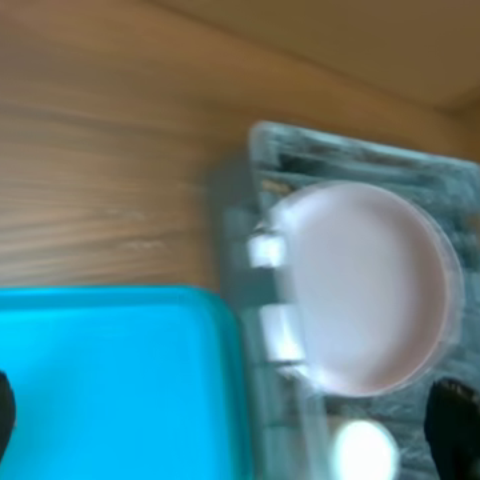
By how much, and which way, is the teal tray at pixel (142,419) off to the side of the gripper? (in cm) Round it.

7 centimetres left.

Vertical misalignment, gripper frame, to the teal tray: how much and which way? (in cm) Round it.

23 centimetres down.

tcp to the teal tray along the approach axis, how far
(in cm) Round it.

20 centimetres.

